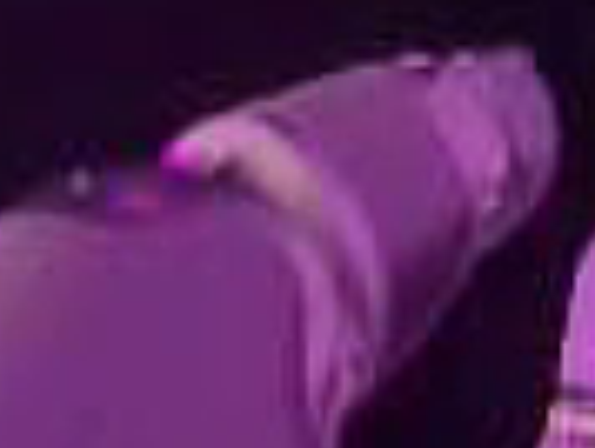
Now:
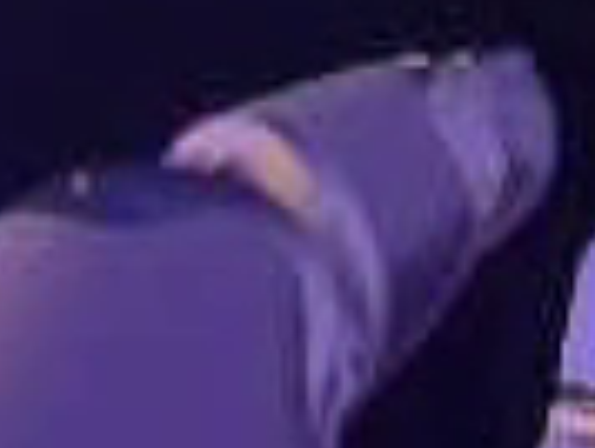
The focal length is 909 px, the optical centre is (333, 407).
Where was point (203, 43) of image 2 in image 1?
[176, 34]
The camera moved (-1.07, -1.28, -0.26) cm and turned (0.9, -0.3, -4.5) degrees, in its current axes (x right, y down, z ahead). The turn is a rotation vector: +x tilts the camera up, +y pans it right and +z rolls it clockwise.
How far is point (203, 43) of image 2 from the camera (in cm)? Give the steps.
Same point in image 1: (176, 34)
Lens distortion: too large to triangulate
Depth by eye ≈ 104.8 cm
